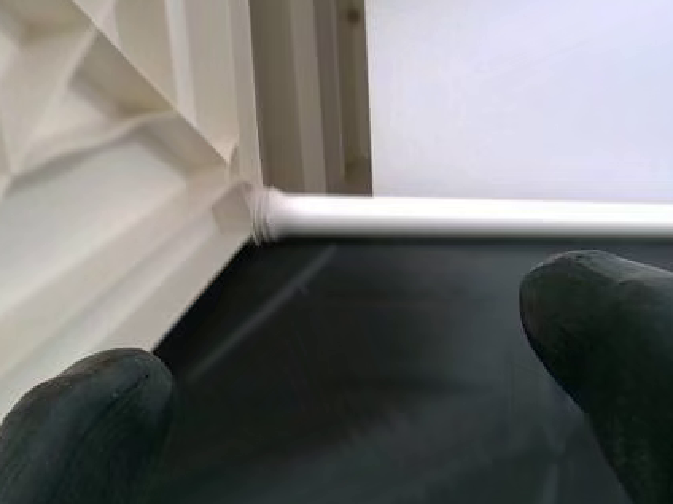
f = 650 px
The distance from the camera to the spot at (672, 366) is 70 millimetres.
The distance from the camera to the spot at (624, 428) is 79 millimetres.
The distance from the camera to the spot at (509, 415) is 395 millimetres.
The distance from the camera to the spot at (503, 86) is 579 millimetres.
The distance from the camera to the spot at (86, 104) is 303 millimetres.
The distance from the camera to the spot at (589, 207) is 556 millimetres.
